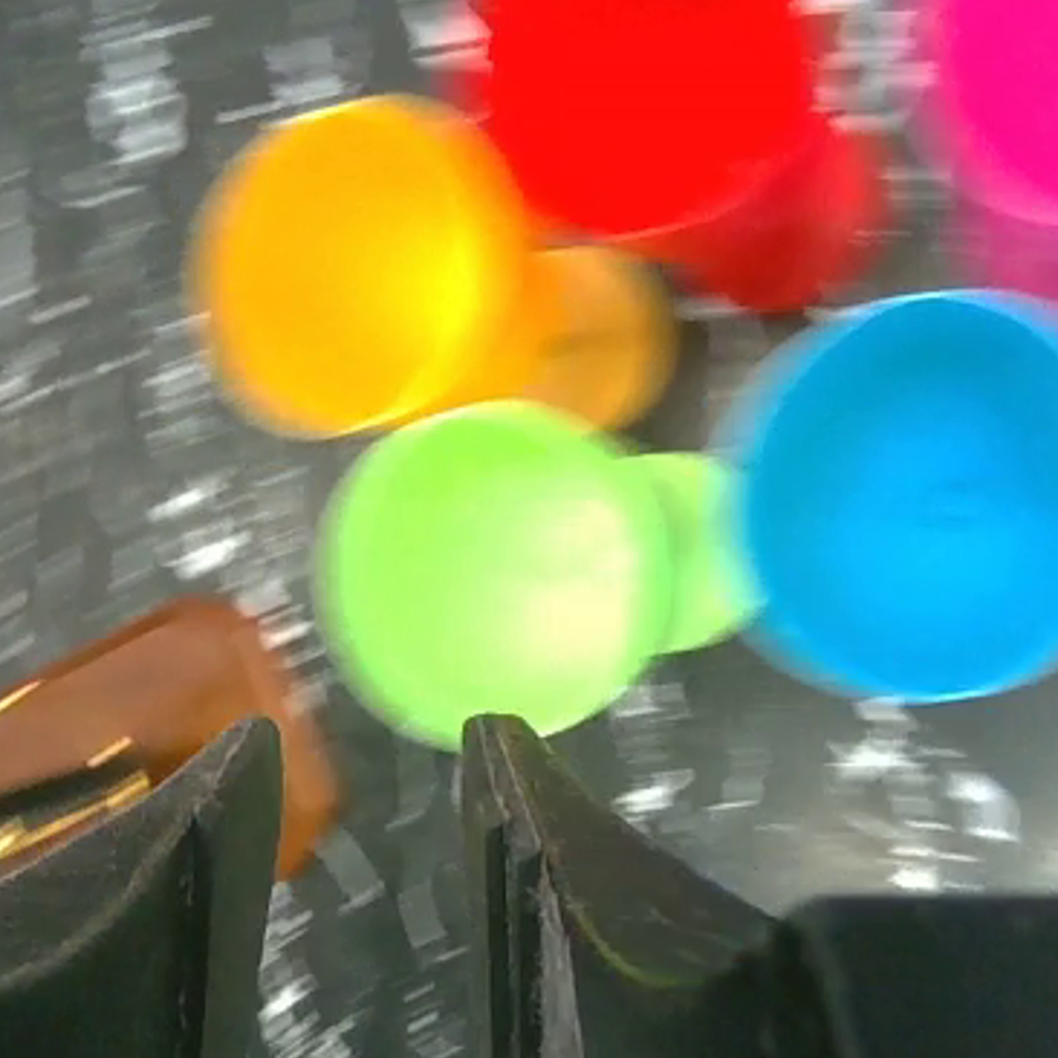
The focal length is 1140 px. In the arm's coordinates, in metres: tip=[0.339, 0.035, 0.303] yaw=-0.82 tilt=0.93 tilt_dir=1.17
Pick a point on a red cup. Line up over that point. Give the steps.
Red cup: at (640, 88)
Going straight down, the gripper lands at: (650, 649)
Offset right in the picture ≈ -0.013 m
Offset up in the picture ≈ 0.139 m
Picture right, in the arm's axes = (cos(yaw), sin(yaw)) = (cos(-0.82), sin(-0.82)) = (0.682, -0.731)
Picture up, in the arm's axes = (-sin(yaw), cos(yaw)) = (0.731, 0.682)
Move = offset right × picture right + offset up × picture up = -0.013 × (0.682, -0.731) + 0.139 × (0.731, 0.682) = (0.093, 0.104) m
Goal = tip + move = (0.339, 0.035) + (0.093, 0.104) = (0.432, 0.139) m
Length of the move = √(0.093² + 0.104²) = 0.140 m
Already lined up (within 0.02 m)? 0.140 ≥ 0.02, so no
